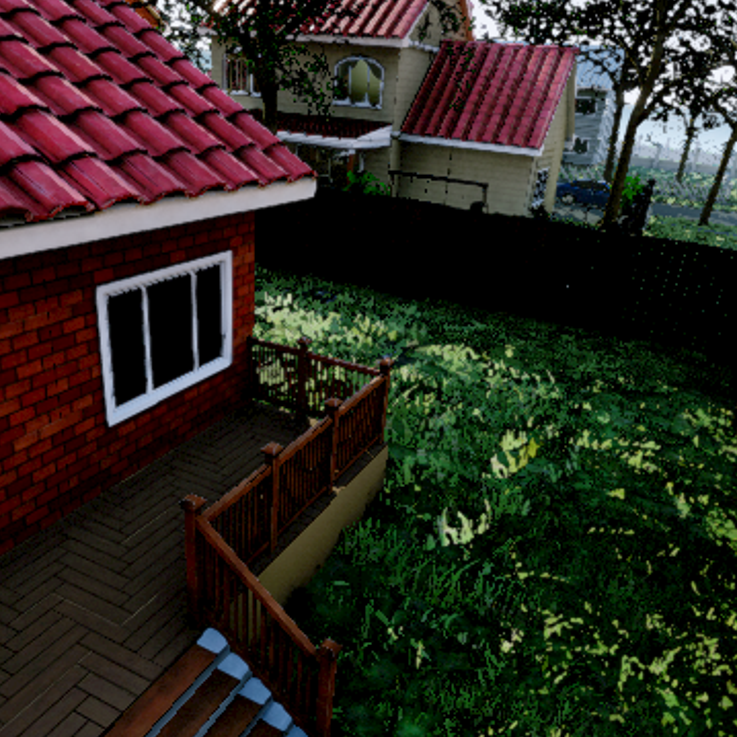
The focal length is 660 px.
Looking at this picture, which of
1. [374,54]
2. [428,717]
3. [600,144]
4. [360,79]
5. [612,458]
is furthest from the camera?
[600,144]

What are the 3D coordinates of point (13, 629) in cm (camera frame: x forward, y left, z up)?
(485, 267, -197)

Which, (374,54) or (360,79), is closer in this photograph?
(374,54)

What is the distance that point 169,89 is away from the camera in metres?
6.98

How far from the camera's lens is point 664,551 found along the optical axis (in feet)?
24.9

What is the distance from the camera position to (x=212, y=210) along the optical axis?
20.1 feet

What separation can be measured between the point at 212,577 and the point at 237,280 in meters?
3.83

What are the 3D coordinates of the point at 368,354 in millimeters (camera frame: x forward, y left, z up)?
(12777, 3, 256)

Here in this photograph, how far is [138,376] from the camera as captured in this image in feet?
21.9

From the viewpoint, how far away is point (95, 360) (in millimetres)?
6057

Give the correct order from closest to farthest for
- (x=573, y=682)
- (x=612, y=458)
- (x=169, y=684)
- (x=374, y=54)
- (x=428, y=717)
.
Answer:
(x=169, y=684)
(x=428, y=717)
(x=573, y=682)
(x=612, y=458)
(x=374, y=54)

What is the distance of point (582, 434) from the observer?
1039cm

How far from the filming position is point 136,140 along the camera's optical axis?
5.89m

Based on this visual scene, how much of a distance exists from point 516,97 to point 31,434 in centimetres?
2270

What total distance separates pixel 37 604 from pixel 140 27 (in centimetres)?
622

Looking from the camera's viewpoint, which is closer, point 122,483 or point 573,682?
point 573,682

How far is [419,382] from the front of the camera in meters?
11.1

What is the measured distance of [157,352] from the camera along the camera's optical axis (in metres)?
6.84

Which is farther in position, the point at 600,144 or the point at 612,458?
the point at 600,144

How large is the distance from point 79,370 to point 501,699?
15.5 ft

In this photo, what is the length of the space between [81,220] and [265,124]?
1466 centimetres

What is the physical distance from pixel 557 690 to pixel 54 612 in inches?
168

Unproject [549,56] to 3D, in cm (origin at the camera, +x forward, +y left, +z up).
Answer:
(2463, -663, 1141)
